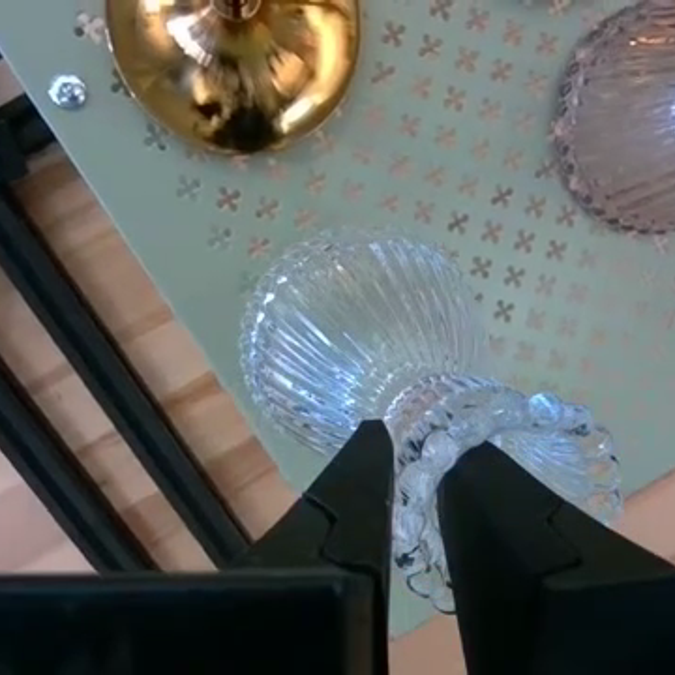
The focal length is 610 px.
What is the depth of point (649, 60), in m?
0.158
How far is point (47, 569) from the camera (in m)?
0.333
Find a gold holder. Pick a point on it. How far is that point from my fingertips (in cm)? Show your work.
Where the fingertips would meet: pixel (416, 449), depth ≈ 11.0 cm
Gold holder: pixel (235, 66), depth ≈ 15.5 cm
Forward = object depth - fingertip depth = 15.5 - 11.0 = 4.5 cm
Right of the fingertips ≈ -4.2 cm
Down from the fingertips ≈ -9.0 cm
Total distance = √(forward² + right² + down²) = √(4.5² + (-4.2)² + (-9.0)²) = 10.9 cm
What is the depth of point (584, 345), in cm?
19.7
